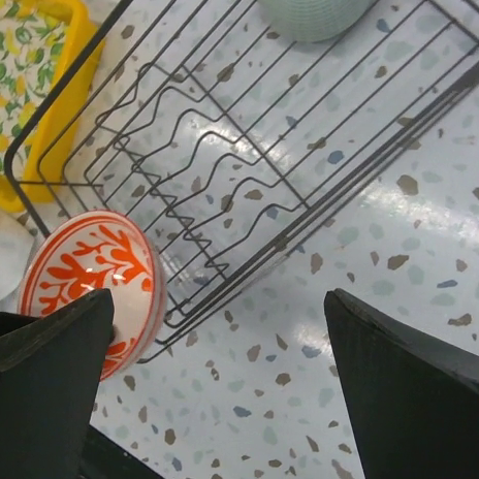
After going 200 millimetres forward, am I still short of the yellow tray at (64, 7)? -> yes
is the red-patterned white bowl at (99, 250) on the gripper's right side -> no
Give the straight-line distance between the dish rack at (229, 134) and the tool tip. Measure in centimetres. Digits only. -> 31.1
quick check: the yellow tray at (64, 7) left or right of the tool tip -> left
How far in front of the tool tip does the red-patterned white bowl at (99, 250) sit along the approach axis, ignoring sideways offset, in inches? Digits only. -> 4.1
